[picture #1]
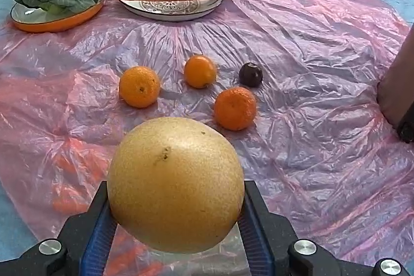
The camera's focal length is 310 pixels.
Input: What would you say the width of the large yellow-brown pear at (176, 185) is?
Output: Looks like 1.8 inches.
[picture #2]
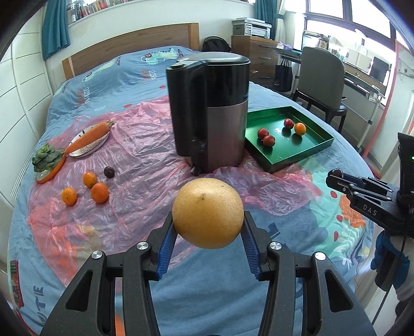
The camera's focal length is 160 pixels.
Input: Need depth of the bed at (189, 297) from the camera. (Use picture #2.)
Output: 7.1 inches or so.
